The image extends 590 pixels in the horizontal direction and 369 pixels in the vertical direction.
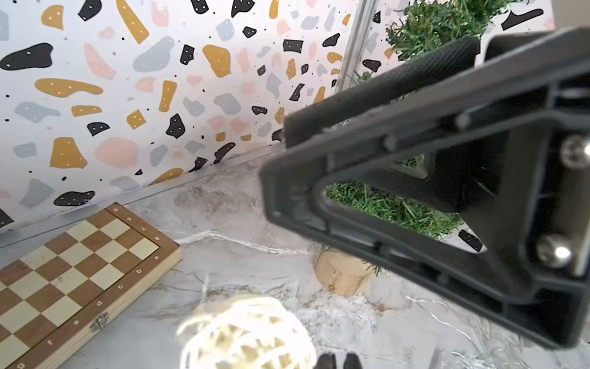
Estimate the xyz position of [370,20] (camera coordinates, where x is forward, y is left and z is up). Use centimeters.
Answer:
(69.9, -17.4, 34.3)

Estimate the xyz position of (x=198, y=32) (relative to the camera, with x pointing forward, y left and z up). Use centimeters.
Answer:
(50.7, 13.9, 21.1)

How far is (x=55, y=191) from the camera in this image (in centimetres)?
51.7

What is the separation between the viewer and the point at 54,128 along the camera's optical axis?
18.42 inches

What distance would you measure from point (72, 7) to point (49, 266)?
28.1 cm

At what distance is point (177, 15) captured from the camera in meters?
0.48

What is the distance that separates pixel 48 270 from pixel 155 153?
22.4cm

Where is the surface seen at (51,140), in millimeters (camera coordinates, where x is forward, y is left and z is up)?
(475, 313, 53)

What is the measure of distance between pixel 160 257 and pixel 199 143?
0.24 meters

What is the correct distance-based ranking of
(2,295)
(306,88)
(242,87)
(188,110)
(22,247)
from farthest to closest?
(306,88), (242,87), (188,110), (22,247), (2,295)

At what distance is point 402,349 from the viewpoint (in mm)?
441

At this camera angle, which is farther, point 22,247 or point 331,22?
point 331,22

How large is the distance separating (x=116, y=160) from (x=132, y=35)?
0.609 ft

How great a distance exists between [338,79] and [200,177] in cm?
39.6

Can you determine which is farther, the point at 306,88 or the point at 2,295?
the point at 306,88

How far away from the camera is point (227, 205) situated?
0.58 m

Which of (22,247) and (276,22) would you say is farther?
(276,22)

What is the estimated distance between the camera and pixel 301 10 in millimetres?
600

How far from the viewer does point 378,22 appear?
69.6 centimetres

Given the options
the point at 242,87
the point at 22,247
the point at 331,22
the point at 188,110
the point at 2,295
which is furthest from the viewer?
the point at 331,22

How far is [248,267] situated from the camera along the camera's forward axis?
49.9cm

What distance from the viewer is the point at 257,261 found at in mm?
508

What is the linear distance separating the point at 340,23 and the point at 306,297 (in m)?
0.53
